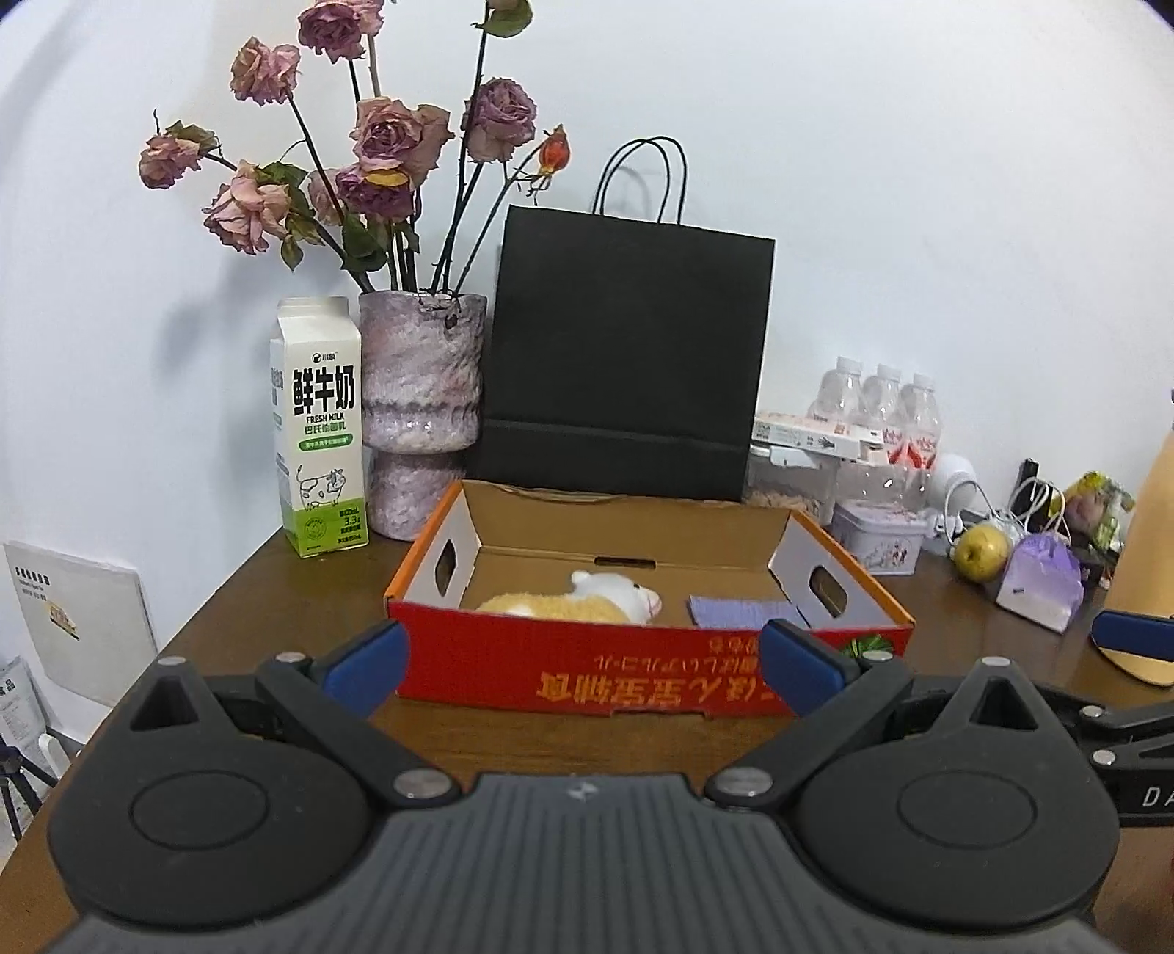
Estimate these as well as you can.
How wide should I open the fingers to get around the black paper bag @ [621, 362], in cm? Close to 24.9 cm.
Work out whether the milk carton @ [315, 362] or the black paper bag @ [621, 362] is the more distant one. The black paper bag, I'd say.
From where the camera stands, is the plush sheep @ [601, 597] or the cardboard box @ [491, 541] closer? The plush sheep is closer.
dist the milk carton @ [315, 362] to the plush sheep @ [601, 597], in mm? It comes to 305 mm.
